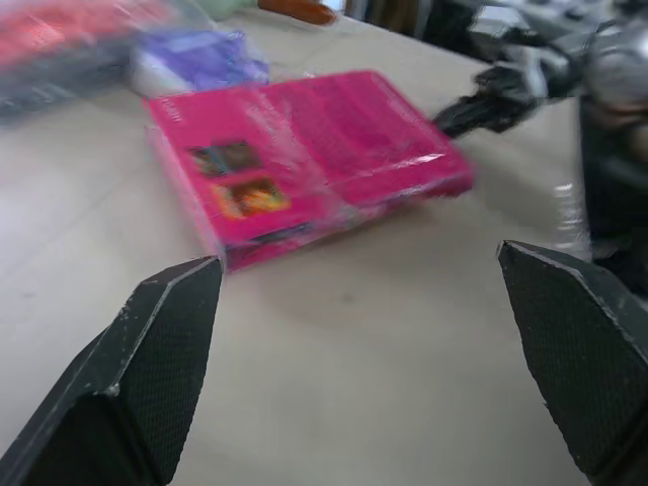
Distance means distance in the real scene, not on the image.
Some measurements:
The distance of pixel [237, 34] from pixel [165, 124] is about 14.8 cm.
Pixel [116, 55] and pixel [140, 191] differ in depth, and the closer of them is pixel [140, 191].
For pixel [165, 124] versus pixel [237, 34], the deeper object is pixel [237, 34].
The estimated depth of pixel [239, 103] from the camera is 33.1 cm.
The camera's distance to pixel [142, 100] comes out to 37.4 cm.
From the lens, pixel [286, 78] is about 46.0 cm away.
